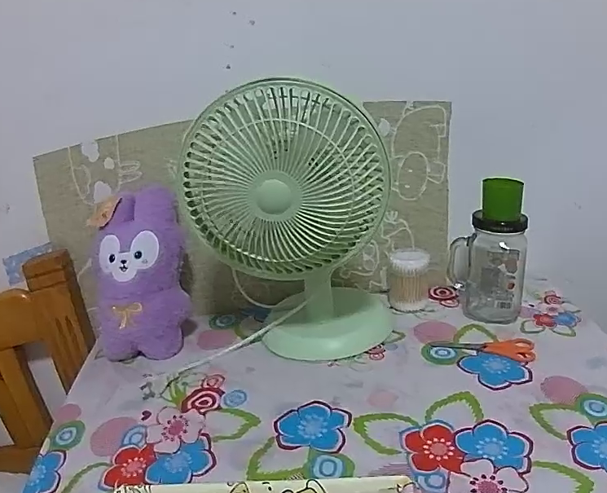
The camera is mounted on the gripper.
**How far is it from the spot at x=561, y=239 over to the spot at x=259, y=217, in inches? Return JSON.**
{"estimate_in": 20.4}

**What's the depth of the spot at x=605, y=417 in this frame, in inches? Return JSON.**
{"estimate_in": 16.2}

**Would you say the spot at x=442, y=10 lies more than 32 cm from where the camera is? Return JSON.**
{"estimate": true}

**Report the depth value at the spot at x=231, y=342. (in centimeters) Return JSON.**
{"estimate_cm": 65.0}

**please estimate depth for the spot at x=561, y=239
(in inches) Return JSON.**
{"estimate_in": 29.2}

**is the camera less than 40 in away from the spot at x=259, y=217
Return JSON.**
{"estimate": true}

